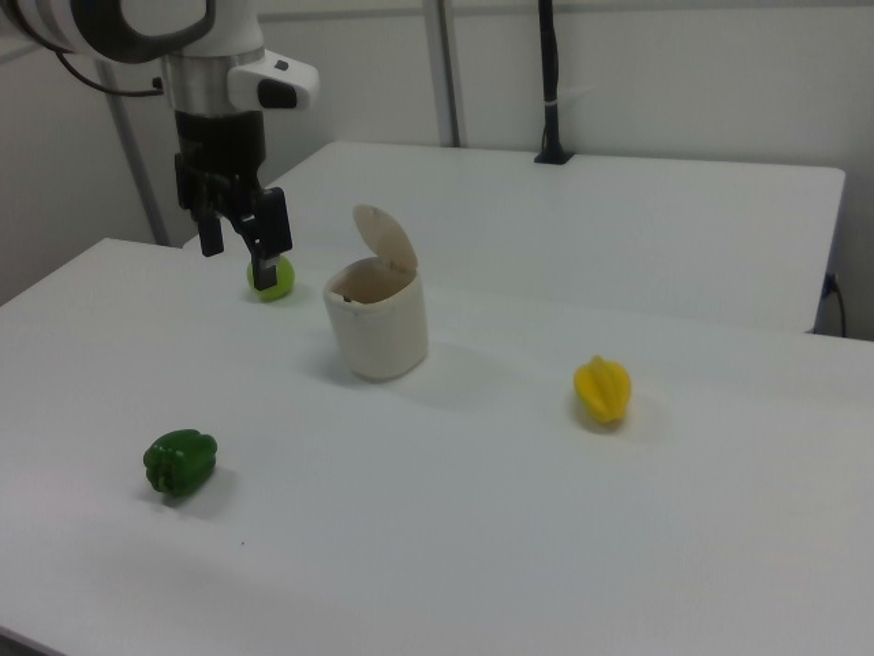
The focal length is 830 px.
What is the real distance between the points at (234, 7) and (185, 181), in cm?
20.1
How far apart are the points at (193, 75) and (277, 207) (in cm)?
12.8
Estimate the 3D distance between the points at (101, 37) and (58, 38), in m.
0.049
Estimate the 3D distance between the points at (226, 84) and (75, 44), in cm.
12.1
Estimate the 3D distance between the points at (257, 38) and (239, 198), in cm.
13.8
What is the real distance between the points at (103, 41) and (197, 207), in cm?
22.6
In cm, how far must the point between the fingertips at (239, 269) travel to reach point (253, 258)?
5.8
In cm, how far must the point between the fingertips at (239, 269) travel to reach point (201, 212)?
6.6
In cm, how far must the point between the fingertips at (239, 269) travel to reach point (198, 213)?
6.6
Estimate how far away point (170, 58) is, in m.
0.672
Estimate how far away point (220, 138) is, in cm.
70.8
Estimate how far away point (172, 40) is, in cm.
61.5
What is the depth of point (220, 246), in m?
0.845
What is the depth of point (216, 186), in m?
0.763
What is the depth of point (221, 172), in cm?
72.5
